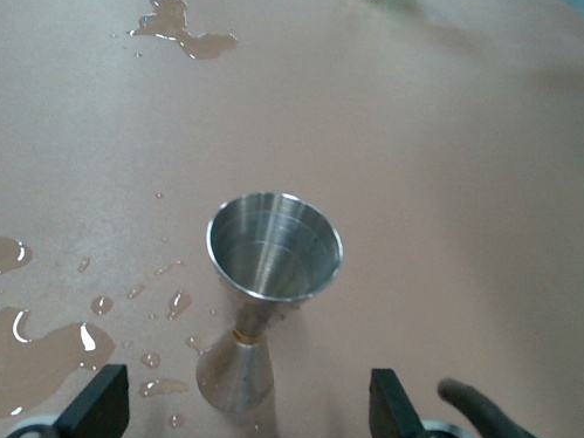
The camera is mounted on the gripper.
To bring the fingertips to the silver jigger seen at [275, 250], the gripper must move 1.0 centimetres to the right, 5.0 centimetres up and 1.8 centimetres forward.
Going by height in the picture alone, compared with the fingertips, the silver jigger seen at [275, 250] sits higher.
